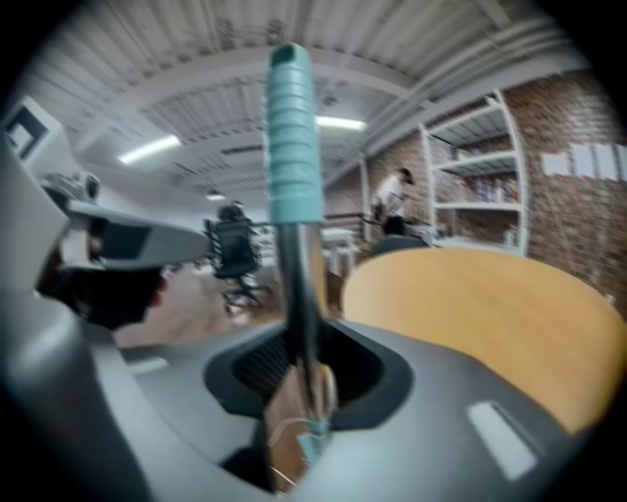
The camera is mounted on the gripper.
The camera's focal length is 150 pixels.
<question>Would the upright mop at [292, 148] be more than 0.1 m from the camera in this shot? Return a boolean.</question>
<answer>False</answer>
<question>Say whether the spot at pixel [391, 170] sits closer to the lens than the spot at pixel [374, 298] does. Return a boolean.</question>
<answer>False</answer>
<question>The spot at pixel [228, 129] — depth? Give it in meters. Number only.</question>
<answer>2.29</answer>
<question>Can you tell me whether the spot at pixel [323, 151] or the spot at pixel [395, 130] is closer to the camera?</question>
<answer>spot at pixel [395, 130]</answer>
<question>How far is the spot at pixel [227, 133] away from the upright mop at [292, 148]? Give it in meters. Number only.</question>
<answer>3.78</answer>
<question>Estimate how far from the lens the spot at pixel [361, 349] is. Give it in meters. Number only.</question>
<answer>0.06</answer>
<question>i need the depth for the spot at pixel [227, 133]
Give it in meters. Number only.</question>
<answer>2.39</answer>
